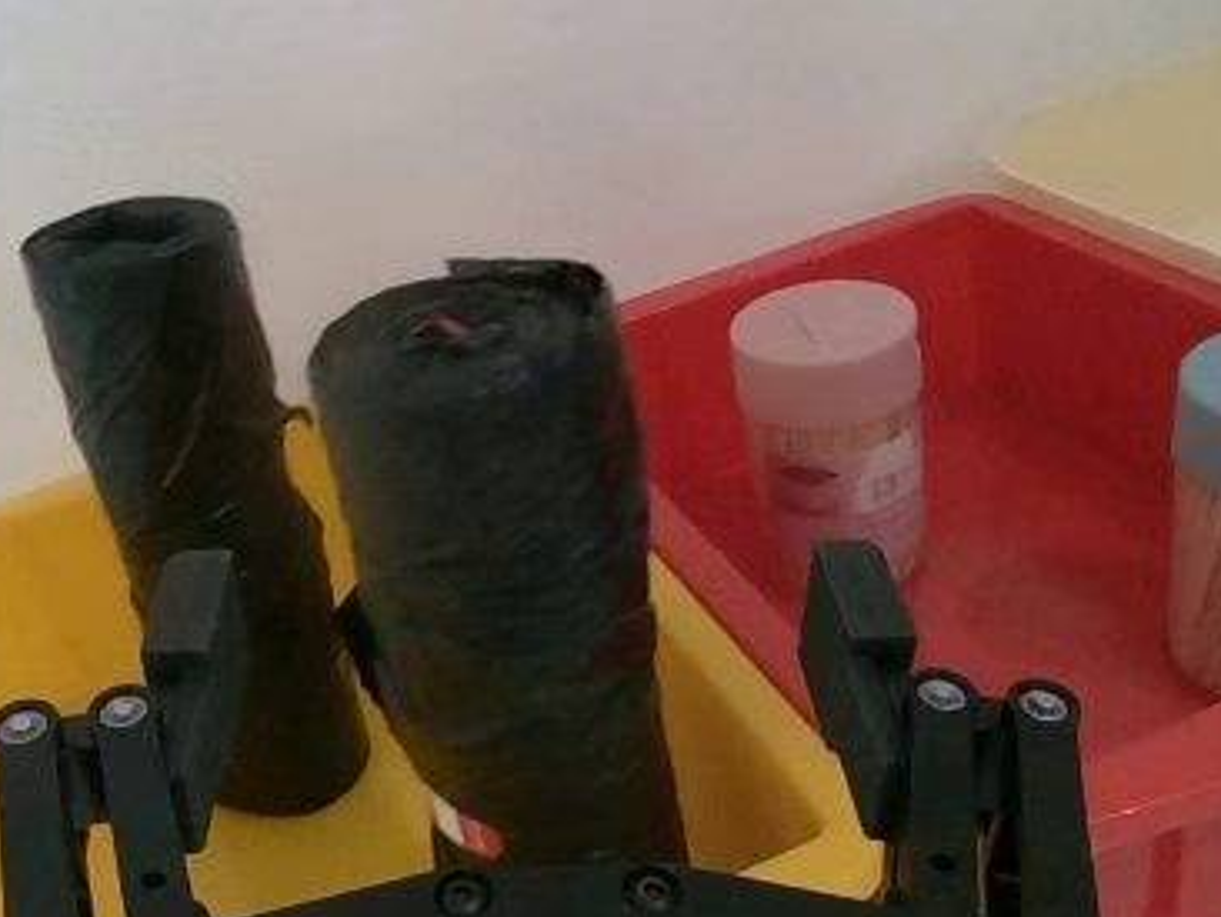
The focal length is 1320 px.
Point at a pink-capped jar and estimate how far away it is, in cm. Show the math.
Location: (825, 355)
Endpoints: (753, 438), (919, 423)
Apparent size = √((919 − 753)² + (438 − 423)²) = 167 px
Actual size ≈ 4.6 cm
Distance = focal length × actual size ÷ apparent size = 1320 × 4.6 ÷ 167 = 36.4 cm
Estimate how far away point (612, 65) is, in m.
0.47
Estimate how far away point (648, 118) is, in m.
0.48
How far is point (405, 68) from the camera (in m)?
0.44
